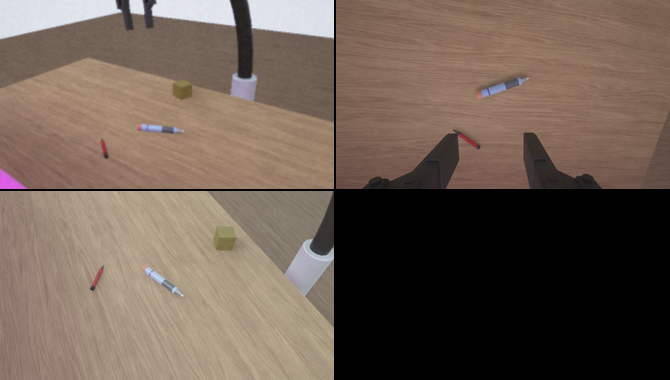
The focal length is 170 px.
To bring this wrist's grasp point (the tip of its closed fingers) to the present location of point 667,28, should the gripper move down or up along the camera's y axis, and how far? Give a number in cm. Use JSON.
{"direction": "up", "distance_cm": 21.7}

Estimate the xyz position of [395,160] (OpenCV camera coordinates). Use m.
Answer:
(-0.262, 0.161, 0.407)

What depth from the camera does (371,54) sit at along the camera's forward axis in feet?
1.12

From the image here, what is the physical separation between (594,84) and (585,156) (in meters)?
0.22

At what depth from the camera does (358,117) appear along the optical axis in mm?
368

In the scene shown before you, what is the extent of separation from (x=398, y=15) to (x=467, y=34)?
0.14 metres

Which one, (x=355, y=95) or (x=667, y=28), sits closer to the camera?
(x=355, y=95)

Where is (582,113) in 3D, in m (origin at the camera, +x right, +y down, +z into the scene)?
(0.221, 0.054, 0.466)

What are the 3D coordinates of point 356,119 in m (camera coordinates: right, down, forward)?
(-0.323, 0.056, 0.369)

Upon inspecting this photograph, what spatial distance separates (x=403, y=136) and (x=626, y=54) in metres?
0.60

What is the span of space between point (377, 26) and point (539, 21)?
1.114 ft

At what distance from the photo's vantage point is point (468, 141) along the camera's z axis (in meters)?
0.42

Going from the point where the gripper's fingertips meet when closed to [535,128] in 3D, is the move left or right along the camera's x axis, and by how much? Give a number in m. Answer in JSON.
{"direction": "right", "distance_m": 0.096}

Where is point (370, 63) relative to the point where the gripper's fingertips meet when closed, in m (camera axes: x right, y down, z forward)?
(-0.265, -0.105, 0.217)

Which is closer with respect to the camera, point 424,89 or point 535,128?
point 424,89

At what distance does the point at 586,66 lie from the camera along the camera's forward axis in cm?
43.2

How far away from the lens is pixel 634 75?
1.519 ft

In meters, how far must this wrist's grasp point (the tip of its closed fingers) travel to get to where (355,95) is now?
0.38

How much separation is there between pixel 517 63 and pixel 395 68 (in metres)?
0.27

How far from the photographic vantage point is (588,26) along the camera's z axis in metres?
0.41

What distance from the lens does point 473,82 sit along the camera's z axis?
0.39m

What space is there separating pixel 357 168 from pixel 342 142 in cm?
7.3

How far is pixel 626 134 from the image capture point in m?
0.51

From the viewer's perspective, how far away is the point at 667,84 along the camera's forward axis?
0.49m

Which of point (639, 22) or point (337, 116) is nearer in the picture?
point (337, 116)
